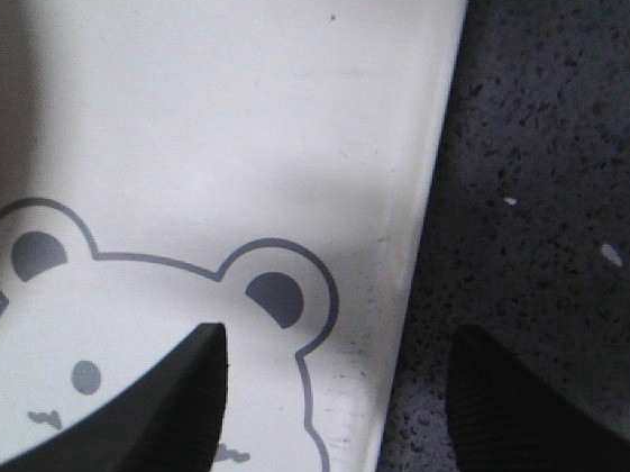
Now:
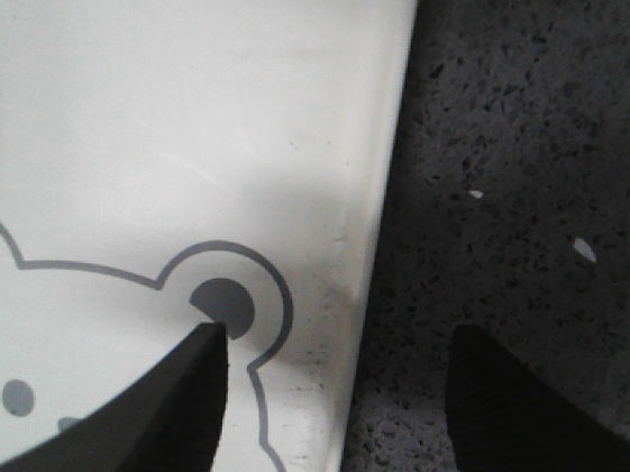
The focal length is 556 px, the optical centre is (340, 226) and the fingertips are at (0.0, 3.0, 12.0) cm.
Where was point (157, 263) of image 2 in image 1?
[218, 257]
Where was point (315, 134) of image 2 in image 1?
[363, 144]
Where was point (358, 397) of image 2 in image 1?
[397, 386]
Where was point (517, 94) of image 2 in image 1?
[549, 112]
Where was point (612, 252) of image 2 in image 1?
out of view
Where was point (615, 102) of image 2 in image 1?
out of view
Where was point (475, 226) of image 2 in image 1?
[509, 230]
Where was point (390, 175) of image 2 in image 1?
[432, 182]
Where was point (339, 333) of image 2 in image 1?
[381, 325]
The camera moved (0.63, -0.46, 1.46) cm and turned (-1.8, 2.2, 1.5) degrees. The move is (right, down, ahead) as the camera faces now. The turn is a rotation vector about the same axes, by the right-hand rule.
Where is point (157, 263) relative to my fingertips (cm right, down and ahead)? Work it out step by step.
Match in image 1: (218, 257)
Lens distortion: small
Without the rotation = (218, 257) rotated by (1.8, -2.2, -1.5) degrees = (196, 243)
Disparity in x = 196 - 157 = 39 px
Pixels from centre = 196 - 340 = -144 px
Depth = (focal length * move right - pixels from centre * move ahead) / disparity = (556 * 0.63 - (-144) * 1.46) / 39 = (350.28 - (-210.24)) / 39 = 560.52 / 39 = 14.4 cm
Right of the camera = (x - centre x) * depth / focal length = (157 - 340) * 14.4 / 556 = -4.7 cm
Down from the camera = (y - centre y) * depth / focal length = (263 - 226) * 14.4 / 556 = 1.0 cm
Offset = (right, down, depth) - fingertips = (-4.7, 1.0, 14.4) - (0.0, 3.0, 12.0) = (-4.7, -2.0, 2.4) cm
If I closed now, would that point be between the fingertips? no
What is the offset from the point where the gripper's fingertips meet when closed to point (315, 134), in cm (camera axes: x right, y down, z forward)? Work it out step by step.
Match in image 1: (363, 144)
Lens distortion: small
Without the rotation = (363, 144) rotated by (1.8, -2.2, -1.5) degrees = (339, 126)
Disparity in x = 339 - 315 = 24 px
Pixels from centre = 339 - 340 = -1 px
Depth = (focal length * move right - pixels from centre * move ahead) / disparity = (556 * 0.63 - (-1) * 1.46) / 24 = (350.28 - (-1.46)) / 24 = 351.74 / 24 = 14.7 cm
Right of the camera = (x - centre x) * depth / focal length = (315 - 340) * 14.7 / 556 = -0.7 cm
Down from the camera = (y - centre y) * depth / focal length = (134 - 226) * 14.7 / 556 = -2.4 cm
Offset = (right, down, depth) - fingertips = (-0.7, -2.4, 14.7) - (0.0, 3.0, 12.0) = (-0.7, -5.4, 2.7) cm
If I closed now, would that point be between the fingertips? no
